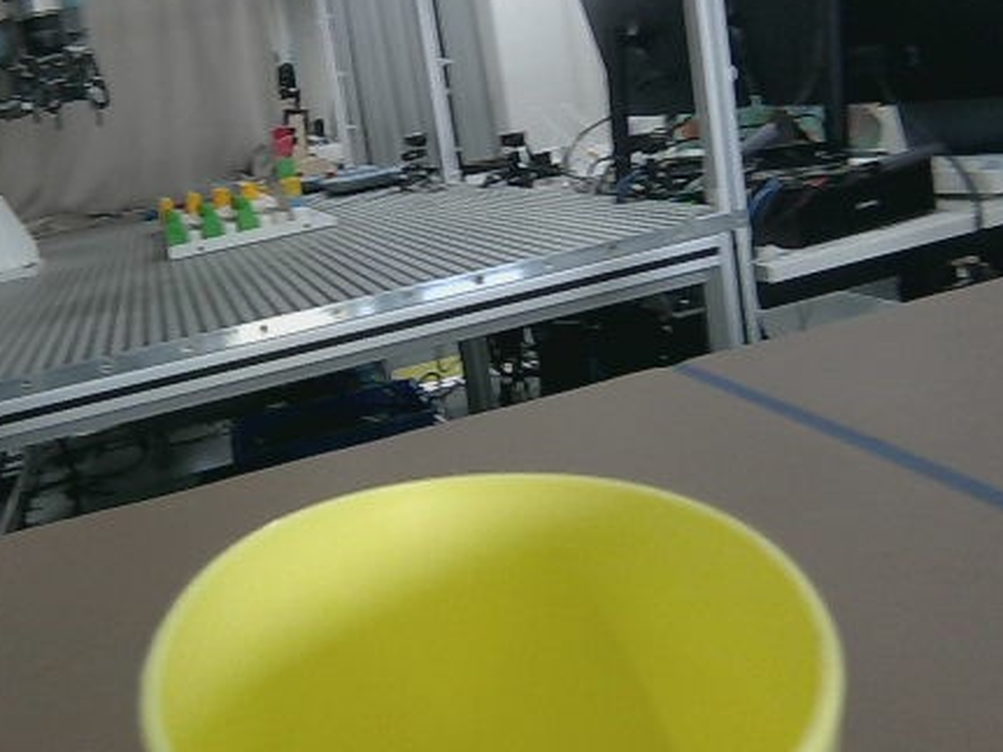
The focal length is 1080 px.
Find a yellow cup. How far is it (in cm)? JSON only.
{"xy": [475, 639], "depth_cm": 15.9}
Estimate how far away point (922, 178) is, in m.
1.388
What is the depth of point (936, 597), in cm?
31.6
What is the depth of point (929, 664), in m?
0.285
